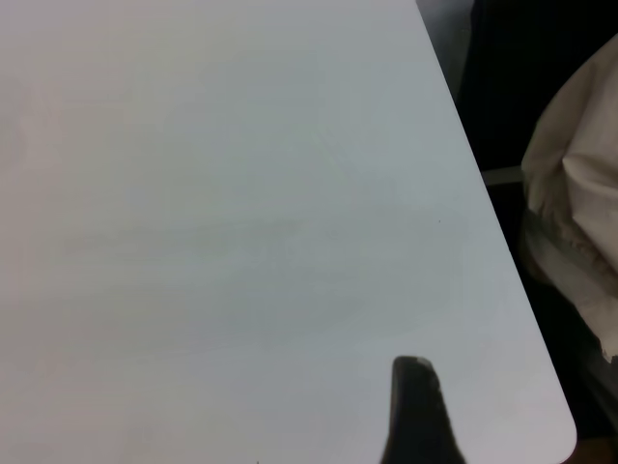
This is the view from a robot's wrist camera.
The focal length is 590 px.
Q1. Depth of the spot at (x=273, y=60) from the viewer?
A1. 64.0 cm

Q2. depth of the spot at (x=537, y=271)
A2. 82.9 cm

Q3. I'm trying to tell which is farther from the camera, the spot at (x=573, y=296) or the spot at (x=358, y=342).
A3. The spot at (x=573, y=296)

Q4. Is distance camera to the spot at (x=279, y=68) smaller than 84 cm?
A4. Yes

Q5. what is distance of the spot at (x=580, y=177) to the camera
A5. 67.8 cm

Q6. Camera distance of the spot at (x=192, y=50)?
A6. 64.0 cm

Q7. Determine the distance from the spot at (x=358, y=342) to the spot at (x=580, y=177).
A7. 37.5 cm

